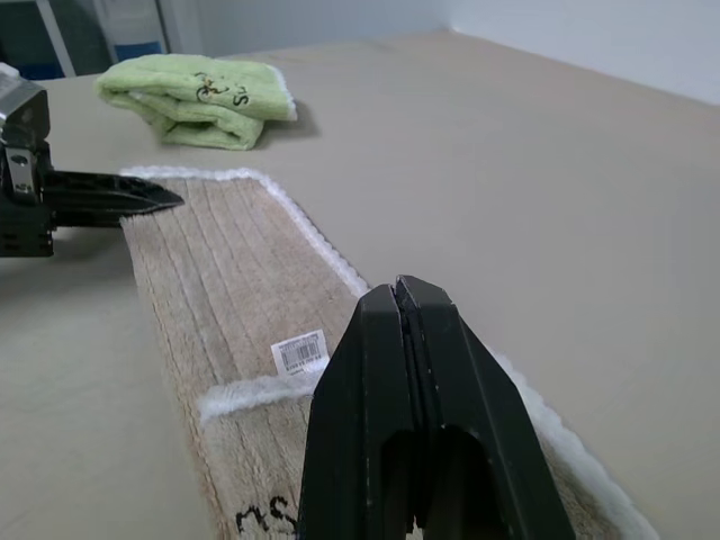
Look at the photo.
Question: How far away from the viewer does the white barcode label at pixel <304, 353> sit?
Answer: 8.1 inches.

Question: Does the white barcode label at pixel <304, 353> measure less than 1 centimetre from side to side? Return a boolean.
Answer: False

